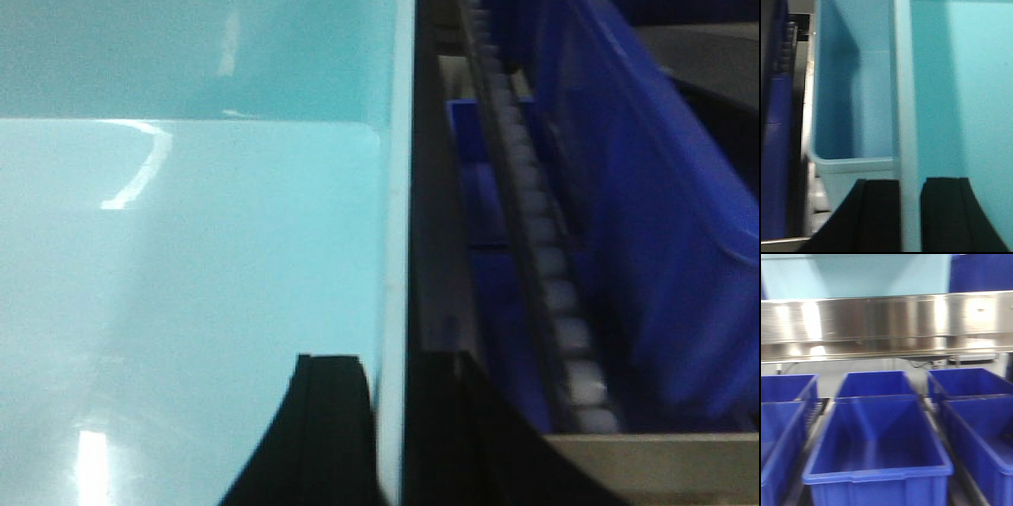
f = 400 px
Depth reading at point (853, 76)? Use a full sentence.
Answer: From the viewpoint of this photo, point (853, 76) is 515 mm away.
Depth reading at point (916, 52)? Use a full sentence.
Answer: From the viewpoint of this photo, point (916, 52) is 223 mm away.
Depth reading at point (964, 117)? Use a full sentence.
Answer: From the viewpoint of this photo, point (964, 117) is 210 mm away.
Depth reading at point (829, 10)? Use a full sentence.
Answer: From the viewpoint of this photo, point (829, 10) is 470 mm away.
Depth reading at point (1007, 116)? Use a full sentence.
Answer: From the viewpoint of this photo, point (1007, 116) is 206 mm away.
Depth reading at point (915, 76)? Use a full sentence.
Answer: From the viewpoint of this photo, point (915, 76) is 218 mm away.
